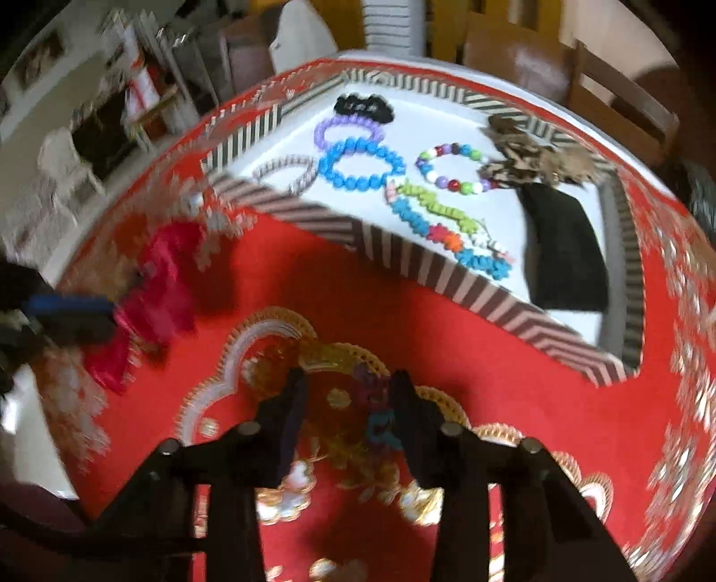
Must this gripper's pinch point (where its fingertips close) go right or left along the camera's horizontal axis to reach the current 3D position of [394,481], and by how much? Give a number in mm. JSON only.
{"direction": "right", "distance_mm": 22}

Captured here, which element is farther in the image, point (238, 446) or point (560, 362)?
point (560, 362)

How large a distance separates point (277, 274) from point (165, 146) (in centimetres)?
284.2

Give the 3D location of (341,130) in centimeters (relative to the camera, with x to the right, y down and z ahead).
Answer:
(-0.5, -17.0, 22.8)

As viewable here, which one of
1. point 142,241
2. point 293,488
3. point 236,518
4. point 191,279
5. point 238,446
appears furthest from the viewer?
point 142,241

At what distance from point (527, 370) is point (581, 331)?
53 mm

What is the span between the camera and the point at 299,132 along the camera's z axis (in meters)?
0.24

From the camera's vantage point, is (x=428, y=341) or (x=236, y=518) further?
(x=428, y=341)

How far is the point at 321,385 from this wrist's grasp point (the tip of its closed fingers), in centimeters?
1.6

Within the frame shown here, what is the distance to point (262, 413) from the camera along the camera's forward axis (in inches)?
3.35

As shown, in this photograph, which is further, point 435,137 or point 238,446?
point 435,137

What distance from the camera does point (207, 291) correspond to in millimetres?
169

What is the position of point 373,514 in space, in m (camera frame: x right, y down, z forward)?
(0.013, 0.102, 0.106)

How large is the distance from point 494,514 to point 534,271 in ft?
0.49

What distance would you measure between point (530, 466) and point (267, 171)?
253mm

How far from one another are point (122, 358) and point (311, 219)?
0.14 metres

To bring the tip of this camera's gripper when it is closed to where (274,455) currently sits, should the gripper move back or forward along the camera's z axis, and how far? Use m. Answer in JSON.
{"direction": "back", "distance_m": 0.062}

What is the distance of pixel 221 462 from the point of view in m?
0.06

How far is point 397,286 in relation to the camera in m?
0.15

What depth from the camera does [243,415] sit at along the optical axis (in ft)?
0.44

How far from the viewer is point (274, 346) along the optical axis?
148 millimetres

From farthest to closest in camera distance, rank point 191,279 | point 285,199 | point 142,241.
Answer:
point 142,241
point 191,279
point 285,199

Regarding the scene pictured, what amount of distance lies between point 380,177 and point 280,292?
11.6 cm

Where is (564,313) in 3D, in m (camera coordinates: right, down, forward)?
(0.137, 0.004, 0.132)

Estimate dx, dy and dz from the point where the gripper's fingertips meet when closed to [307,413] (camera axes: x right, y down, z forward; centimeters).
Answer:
(-2.1, 1.8, 0.2)

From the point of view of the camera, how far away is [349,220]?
0.14 m

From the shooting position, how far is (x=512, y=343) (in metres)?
0.13
